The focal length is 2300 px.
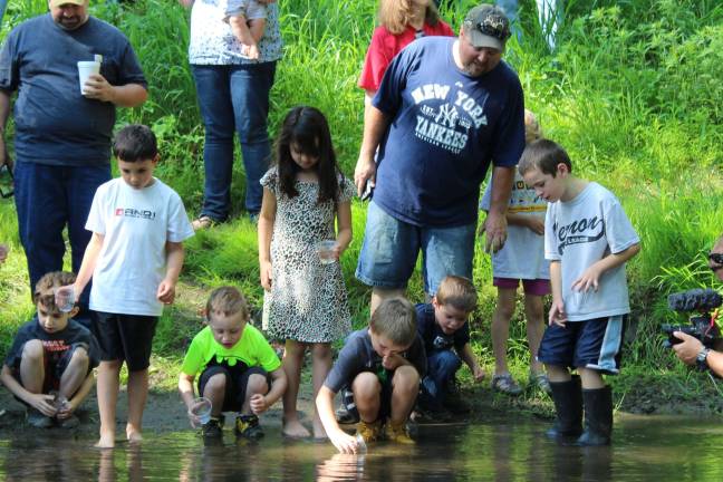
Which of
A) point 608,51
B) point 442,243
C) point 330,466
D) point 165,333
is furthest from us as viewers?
point 608,51

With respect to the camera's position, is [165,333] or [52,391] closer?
[52,391]

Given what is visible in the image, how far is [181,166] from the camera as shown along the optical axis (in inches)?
710

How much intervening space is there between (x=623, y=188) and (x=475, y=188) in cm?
461

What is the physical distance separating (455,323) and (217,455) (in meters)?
1.66

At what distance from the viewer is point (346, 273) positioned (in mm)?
15056

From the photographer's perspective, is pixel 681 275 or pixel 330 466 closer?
pixel 330 466

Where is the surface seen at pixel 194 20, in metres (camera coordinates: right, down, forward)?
(-1.15, -1.52, 15.93)

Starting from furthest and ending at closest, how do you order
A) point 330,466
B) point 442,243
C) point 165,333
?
1. point 165,333
2. point 442,243
3. point 330,466

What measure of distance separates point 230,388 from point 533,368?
248 centimetres

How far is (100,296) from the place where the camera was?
11.2 meters

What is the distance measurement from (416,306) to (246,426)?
1384mm

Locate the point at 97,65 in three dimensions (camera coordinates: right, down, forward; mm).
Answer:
(-1419, -945, 12385)

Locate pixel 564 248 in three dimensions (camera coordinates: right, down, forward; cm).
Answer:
(101, 4, 1151)

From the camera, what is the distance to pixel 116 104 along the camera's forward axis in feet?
42.3

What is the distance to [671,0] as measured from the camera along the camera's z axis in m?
19.1

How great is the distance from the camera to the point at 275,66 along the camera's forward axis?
15.8 metres

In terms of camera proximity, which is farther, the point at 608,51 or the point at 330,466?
the point at 608,51

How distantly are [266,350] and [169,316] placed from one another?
115 inches

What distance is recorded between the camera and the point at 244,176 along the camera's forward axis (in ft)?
57.4

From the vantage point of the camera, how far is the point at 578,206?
11.4 metres

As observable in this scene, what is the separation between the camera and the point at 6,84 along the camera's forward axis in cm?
1291

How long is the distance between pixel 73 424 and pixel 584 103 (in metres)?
7.12
